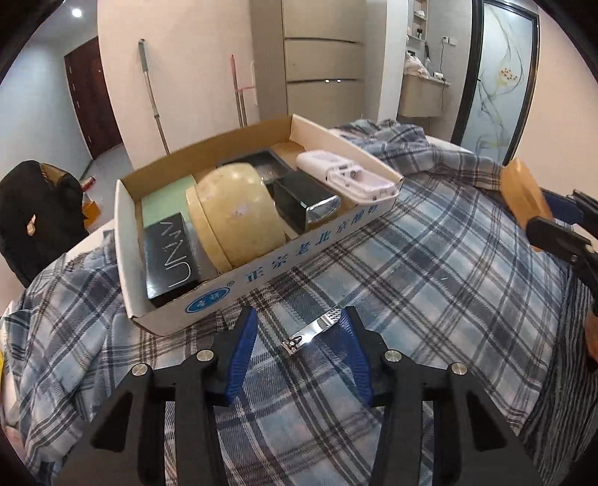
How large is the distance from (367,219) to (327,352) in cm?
12.0

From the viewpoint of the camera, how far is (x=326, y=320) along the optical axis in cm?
14.5

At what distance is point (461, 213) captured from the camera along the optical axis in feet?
0.720

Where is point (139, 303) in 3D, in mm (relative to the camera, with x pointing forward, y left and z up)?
(119, 101, -32)

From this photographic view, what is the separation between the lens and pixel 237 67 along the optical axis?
106.4 centimetres

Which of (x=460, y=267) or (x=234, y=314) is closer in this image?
(x=234, y=314)

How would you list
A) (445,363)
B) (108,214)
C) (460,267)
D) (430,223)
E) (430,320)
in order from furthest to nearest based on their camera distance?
(108,214)
(430,223)
(460,267)
(430,320)
(445,363)

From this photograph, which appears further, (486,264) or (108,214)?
(108,214)

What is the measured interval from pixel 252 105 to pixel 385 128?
1336 mm

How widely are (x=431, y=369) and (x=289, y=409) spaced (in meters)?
0.083

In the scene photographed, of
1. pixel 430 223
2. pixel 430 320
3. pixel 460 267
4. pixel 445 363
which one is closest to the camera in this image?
pixel 445 363

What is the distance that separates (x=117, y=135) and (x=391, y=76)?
12.238 ft

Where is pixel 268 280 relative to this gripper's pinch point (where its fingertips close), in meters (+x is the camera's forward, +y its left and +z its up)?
(0.034, 0.021, 0.014)

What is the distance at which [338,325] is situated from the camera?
0.144 meters

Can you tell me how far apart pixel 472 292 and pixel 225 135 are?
30.7 centimetres

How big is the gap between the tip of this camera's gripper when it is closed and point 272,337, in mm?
27

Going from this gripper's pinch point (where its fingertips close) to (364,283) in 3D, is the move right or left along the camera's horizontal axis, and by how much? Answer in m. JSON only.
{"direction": "right", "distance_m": 0.049}

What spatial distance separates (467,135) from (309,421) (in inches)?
107.18

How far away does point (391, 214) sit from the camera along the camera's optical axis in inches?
8.47

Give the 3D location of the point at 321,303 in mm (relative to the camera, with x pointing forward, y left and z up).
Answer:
(155, -15, -35)

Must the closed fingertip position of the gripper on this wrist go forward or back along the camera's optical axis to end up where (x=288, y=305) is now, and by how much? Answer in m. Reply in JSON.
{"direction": "forward", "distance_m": 0.023}

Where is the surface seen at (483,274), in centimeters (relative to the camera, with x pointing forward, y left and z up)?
(16.4, -17.3, -2.1)

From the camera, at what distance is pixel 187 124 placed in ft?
3.830

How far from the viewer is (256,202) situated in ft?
0.406

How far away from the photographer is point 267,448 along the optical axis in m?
0.092

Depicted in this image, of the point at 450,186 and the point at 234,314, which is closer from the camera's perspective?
the point at 234,314

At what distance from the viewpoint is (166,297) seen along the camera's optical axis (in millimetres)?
116
